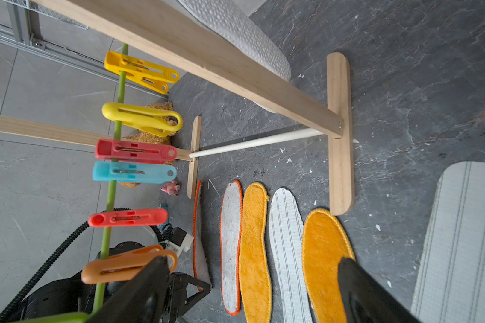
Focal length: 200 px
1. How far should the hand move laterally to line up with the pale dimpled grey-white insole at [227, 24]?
39mm left, roughly.
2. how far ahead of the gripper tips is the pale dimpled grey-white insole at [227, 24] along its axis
About 237mm.
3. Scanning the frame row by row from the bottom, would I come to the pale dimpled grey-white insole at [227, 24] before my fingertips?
No.
